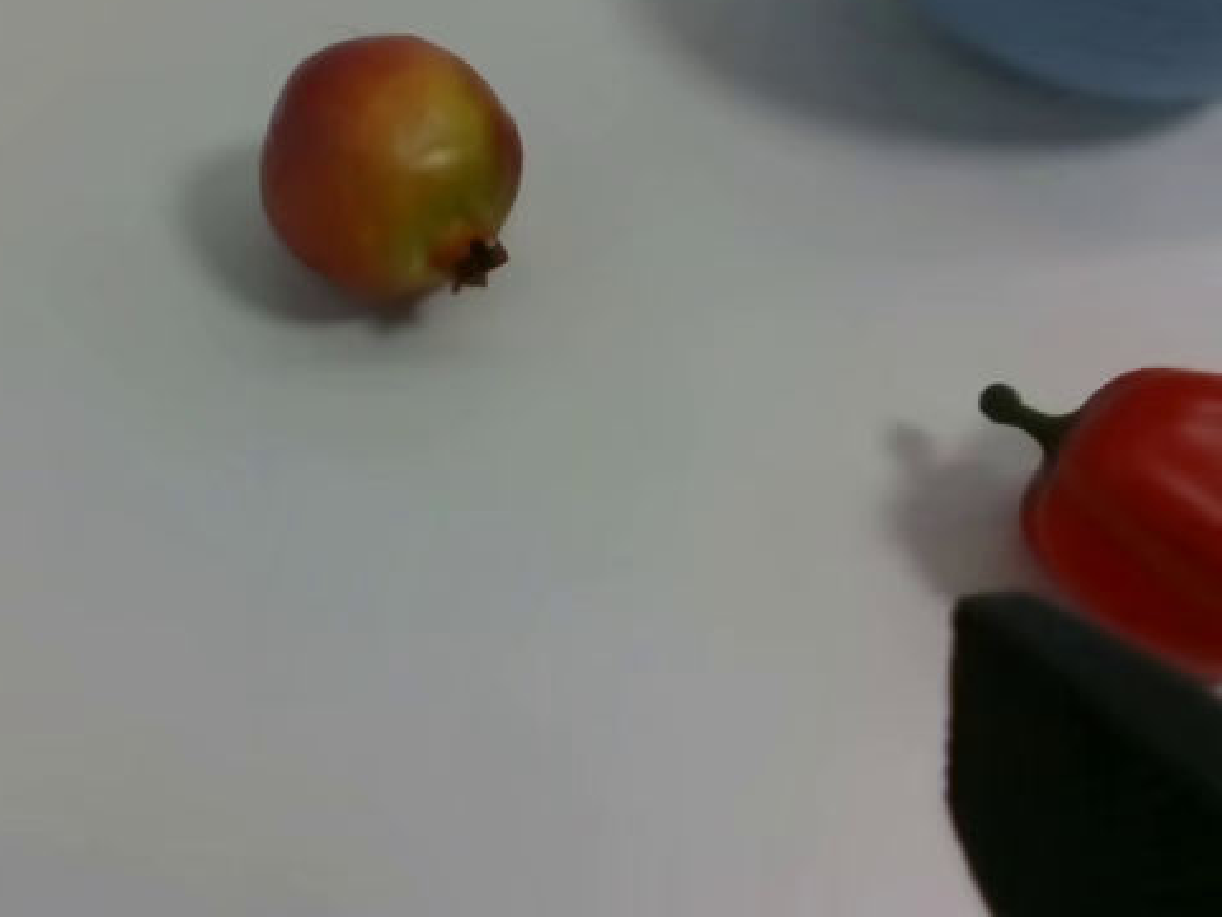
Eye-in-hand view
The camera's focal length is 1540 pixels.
Can you tell whether the pomegranate is broader than 10 centimetres?
=> nope
